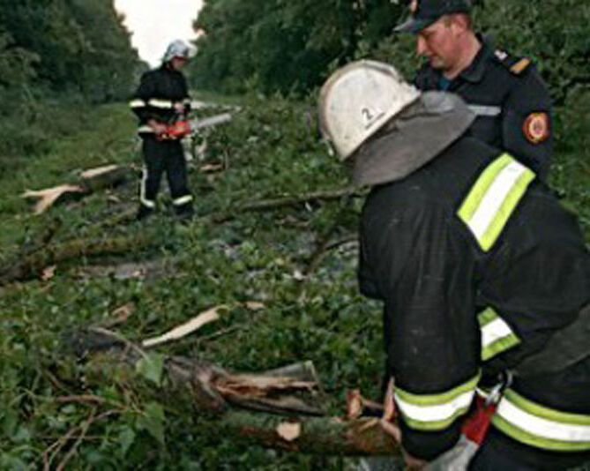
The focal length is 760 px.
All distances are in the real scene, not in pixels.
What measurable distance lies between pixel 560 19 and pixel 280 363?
7.13 meters

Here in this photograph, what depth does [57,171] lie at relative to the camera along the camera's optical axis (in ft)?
46.4

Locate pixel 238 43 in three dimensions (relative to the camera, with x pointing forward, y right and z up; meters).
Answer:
(33.81, -2.50, 8.49)

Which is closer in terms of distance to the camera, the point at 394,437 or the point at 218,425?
the point at 394,437

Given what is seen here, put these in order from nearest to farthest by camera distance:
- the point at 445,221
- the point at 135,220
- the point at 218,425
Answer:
the point at 445,221 → the point at 218,425 → the point at 135,220

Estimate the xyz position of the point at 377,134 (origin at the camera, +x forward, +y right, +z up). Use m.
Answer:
(1.84, 0.20, 0.24)

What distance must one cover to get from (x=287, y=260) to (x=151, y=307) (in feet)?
5.19

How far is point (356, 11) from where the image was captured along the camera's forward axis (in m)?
20.1

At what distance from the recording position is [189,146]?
11.6 meters

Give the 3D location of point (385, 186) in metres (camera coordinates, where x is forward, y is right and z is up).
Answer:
(1.82, 0.22, 0.12)

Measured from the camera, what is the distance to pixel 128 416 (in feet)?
9.12

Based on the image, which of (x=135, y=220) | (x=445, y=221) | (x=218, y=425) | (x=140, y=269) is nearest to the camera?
(x=445, y=221)

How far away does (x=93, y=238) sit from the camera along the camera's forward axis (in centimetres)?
635

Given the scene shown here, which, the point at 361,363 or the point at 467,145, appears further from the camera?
the point at 361,363

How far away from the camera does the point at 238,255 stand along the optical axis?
20.2 feet

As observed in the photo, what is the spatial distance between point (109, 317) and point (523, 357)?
3081 mm

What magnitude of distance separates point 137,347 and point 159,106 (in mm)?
4769

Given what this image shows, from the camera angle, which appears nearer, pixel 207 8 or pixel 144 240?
pixel 144 240

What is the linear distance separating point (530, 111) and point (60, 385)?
234cm

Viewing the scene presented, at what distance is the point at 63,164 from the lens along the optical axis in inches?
594

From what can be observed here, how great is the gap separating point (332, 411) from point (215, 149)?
834 cm

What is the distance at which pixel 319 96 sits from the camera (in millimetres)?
1914

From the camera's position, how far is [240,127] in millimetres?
11547
